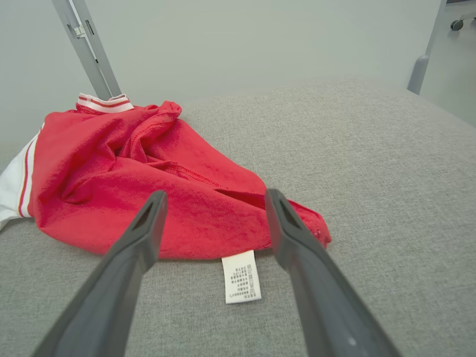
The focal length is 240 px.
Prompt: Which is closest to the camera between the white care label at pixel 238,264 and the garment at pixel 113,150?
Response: white care label

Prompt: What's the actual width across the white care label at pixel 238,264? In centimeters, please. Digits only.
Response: 2.4

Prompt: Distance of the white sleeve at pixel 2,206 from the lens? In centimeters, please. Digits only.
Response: 25.1

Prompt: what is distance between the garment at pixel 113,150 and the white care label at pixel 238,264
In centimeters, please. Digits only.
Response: 16.8

